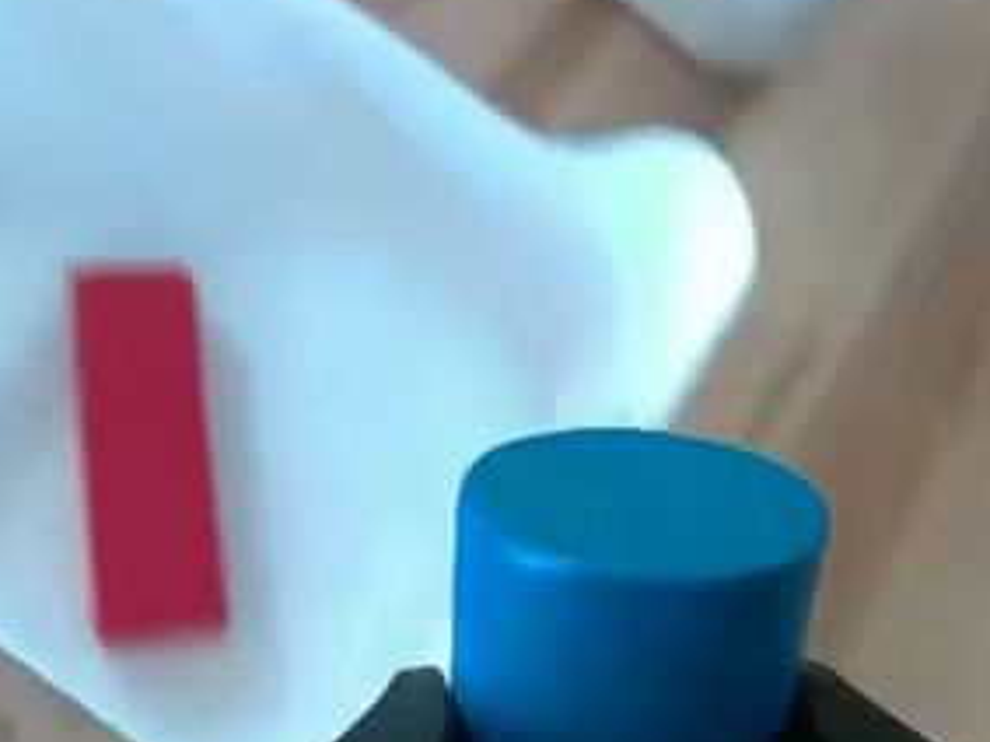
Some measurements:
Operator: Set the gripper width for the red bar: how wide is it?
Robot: 2.4 centimetres, roughly.
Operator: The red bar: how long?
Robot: It's 7.8 centimetres long.
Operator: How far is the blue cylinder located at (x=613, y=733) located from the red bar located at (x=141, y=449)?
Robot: It comes to 15.7 centimetres.
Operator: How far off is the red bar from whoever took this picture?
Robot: 22.2 centimetres from the camera.
